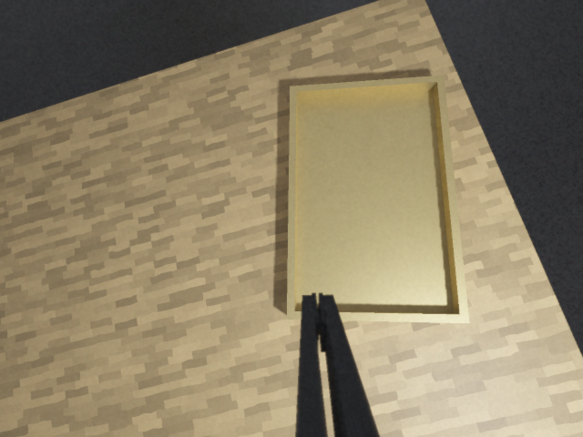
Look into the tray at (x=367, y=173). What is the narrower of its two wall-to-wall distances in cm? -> Roughly 18.0cm.
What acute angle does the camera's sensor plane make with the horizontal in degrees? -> Roughly 15°.
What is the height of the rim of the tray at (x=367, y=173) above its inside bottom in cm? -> Roughly 1.9cm.
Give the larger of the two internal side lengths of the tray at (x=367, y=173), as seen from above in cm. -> Roughly 28.3cm.
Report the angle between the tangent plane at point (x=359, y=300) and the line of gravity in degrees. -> Roughly 90°.
